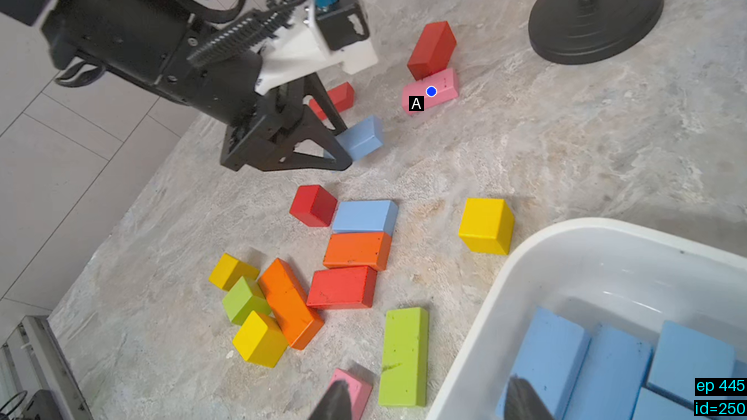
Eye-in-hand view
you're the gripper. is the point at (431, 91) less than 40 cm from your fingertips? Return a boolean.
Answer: True
